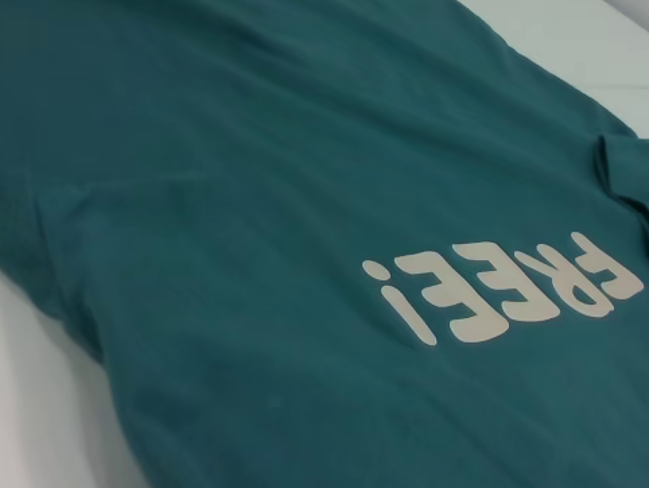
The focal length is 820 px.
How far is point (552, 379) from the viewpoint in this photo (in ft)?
1.126

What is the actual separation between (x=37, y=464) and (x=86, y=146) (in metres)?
0.157

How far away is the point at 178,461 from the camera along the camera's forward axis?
23.2 cm

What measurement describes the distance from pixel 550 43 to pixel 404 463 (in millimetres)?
548

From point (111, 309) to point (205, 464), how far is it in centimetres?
6.4

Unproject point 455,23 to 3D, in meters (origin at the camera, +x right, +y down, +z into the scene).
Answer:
(0.103, -0.174, 0.659)

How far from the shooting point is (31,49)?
0.389 meters

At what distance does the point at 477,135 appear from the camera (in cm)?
50.1

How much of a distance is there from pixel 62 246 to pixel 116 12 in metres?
0.208

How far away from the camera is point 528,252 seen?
42.0 centimetres

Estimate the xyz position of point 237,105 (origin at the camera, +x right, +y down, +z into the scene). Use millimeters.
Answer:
(-45, -71, 423)

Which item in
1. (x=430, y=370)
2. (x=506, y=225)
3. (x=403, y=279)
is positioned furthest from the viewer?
(x=506, y=225)

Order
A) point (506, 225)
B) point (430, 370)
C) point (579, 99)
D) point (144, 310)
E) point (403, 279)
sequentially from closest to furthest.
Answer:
point (144, 310) → point (430, 370) → point (403, 279) → point (506, 225) → point (579, 99)

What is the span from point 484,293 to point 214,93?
17.0 cm

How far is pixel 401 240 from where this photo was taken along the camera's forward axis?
1.259 ft

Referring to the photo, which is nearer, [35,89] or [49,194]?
[49,194]

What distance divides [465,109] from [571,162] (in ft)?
0.245

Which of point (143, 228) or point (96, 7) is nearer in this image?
point (143, 228)

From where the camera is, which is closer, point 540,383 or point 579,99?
point 540,383

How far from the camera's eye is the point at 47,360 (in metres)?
0.257

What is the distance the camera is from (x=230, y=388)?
267 mm

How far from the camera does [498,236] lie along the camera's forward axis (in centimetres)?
42.1

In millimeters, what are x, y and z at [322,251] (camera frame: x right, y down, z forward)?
(-1, 3, 352)
